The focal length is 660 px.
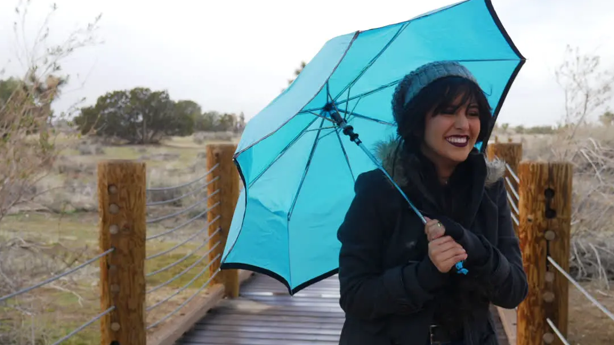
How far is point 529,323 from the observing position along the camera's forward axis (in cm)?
251

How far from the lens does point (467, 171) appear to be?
1.64 m

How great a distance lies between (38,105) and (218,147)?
1.24m

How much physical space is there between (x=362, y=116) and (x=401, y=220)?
0.70m

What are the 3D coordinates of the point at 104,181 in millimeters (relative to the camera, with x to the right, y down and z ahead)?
(-869, 39, 2841)

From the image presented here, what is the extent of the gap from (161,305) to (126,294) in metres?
4.11

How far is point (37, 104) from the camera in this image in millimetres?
4465

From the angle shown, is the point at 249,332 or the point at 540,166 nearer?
the point at 540,166

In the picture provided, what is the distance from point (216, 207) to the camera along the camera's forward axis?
15.1ft

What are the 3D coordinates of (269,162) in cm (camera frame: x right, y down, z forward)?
(-12, -3, 216)

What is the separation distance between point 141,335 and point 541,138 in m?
10.1

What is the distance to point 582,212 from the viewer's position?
22.1 ft

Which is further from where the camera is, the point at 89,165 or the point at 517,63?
the point at 89,165

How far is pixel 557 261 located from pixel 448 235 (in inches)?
44.0

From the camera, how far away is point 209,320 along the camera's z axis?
4.31m

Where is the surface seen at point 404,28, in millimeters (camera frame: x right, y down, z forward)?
(308, -452, 2086)

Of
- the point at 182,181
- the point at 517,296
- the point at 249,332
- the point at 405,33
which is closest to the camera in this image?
the point at 517,296

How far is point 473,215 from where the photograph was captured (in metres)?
1.60

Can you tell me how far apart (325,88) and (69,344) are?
4.26 metres

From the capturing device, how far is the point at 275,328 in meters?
4.16

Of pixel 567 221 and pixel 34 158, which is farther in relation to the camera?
pixel 34 158

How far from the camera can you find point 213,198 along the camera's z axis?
4617 millimetres

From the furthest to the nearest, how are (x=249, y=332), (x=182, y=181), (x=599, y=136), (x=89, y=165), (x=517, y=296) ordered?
(x=89, y=165), (x=182, y=181), (x=599, y=136), (x=249, y=332), (x=517, y=296)
